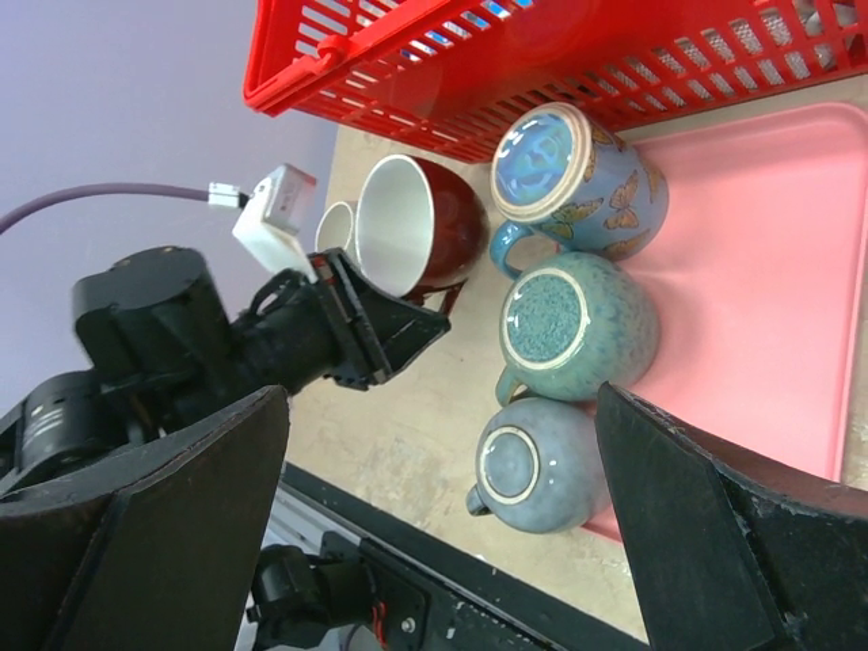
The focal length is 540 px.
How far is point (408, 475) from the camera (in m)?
0.58
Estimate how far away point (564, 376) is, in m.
0.35
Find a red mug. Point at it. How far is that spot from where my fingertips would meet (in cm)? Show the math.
Where the fingertips would meet: pixel (439, 398), depth ≈ 14.9 cm
Red mug: pixel (423, 190), depth ≈ 42.0 cm
Ahead = object depth - fingertip depth = 42.0 - 14.9 = 27.1 cm
Right of the fingertips ≈ -1.5 cm
Down from the fingertips ≈ -13.1 cm
Distance = √(ahead² + right² + down²) = √(27.1² + (-1.5)² + (-13.1)²) = 30.1 cm
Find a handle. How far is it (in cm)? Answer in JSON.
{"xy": [510, 231], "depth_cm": 38.4}
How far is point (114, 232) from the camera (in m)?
0.65
